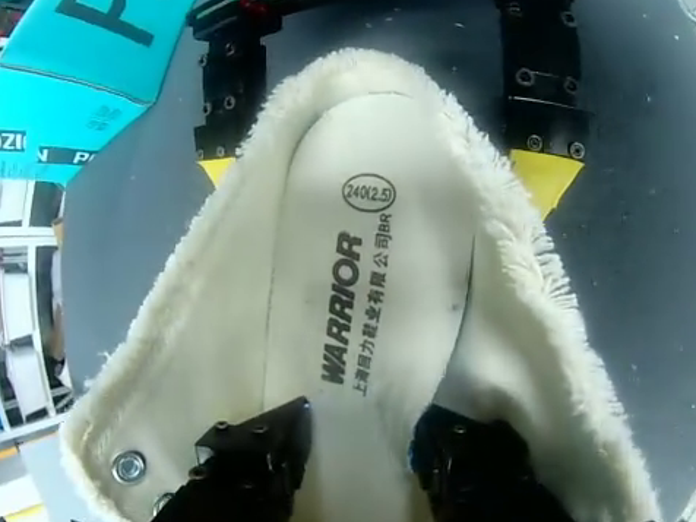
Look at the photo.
Q: At what distance from the camera does the white insole at (366, 297) appear in inches? Digits only.
A: 3.6
Q: Point (478, 190) further away than point (135, 215)? Return a boolean.
A: false
Q: Work out how far point (375, 144) is from the camera's viewpoint. Report lengths in inches. Digits only.
A: 3.4
Q: Depth of point (396, 351) from the viewer in inches? Digits only.
A: 3.5
